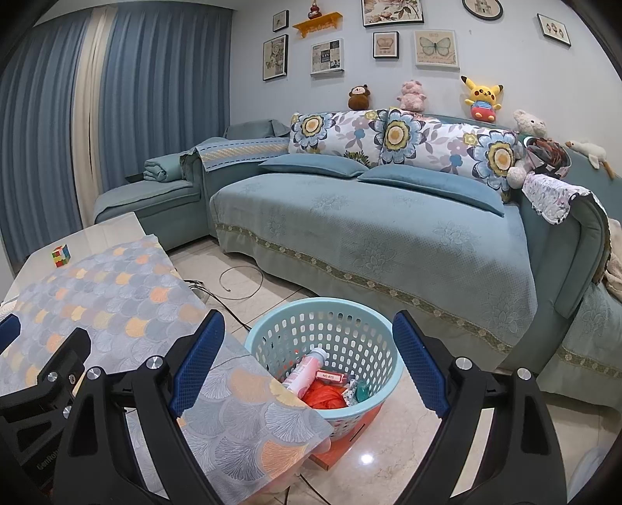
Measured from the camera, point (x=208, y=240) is 5 feet away.
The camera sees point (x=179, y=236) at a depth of 5 feet.
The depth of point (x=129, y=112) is 5 feet.
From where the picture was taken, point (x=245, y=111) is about 7 feet away.
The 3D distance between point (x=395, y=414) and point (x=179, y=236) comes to 5 feet.
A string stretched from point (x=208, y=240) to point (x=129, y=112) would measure 5 feet.
